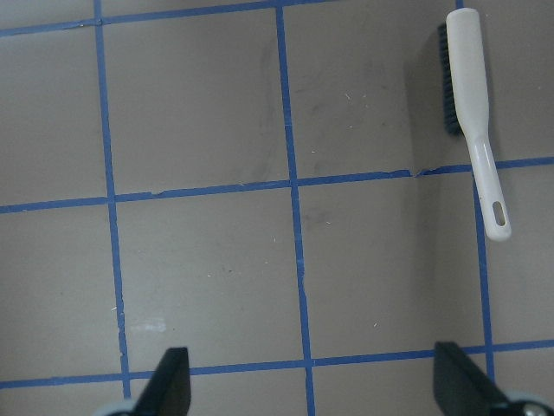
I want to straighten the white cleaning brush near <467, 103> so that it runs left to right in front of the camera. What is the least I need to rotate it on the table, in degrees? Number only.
83
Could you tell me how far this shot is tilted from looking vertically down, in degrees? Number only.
2
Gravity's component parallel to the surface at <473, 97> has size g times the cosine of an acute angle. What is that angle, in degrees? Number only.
86
